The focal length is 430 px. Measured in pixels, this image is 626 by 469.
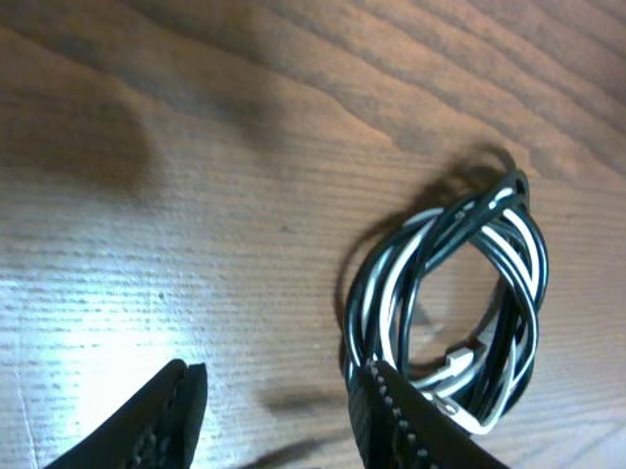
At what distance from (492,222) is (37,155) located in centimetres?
17.0

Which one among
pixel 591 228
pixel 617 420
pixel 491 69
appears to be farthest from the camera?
pixel 617 420

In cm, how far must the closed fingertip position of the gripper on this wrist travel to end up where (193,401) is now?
1.9

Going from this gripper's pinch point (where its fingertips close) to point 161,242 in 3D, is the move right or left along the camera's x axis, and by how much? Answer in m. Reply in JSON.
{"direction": "left", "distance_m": 0.040}

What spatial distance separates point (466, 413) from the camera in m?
0.20

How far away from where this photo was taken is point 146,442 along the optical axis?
6.4cm

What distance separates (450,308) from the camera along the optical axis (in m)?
0.21

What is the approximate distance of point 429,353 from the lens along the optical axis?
0.21 metres

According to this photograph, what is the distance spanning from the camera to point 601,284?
0.28 metres

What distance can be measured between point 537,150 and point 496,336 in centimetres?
9.1

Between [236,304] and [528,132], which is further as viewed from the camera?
[528,132]

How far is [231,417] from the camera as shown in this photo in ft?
0.54

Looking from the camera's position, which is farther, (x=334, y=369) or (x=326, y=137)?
(x=334, y=369)

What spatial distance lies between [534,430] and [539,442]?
0.02m

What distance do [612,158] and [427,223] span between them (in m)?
0.14

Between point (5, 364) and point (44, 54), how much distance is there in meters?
0.09

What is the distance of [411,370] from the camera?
211mm

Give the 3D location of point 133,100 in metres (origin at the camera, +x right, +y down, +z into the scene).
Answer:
(-0.050, -0.037, 0.114)

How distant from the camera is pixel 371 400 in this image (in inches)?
3.36

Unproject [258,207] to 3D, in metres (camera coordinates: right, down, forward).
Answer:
(-0.019, -0.009, 0.143)

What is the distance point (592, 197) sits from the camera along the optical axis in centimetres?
23.9

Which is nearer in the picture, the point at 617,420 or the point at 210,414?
the point at 210,414

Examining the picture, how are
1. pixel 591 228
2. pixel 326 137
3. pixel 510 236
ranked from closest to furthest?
pixel 326 137, pixel 510 236, pixel 591 228

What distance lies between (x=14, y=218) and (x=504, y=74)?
18.4 cm

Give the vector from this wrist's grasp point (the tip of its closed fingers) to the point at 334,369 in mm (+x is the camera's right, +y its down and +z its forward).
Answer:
(17, 25, 90)

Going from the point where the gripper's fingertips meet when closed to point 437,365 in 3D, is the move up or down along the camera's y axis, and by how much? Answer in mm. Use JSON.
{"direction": "down", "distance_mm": 33}

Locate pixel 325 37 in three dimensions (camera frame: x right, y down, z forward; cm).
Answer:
(0.4, -6.3, 13.6)
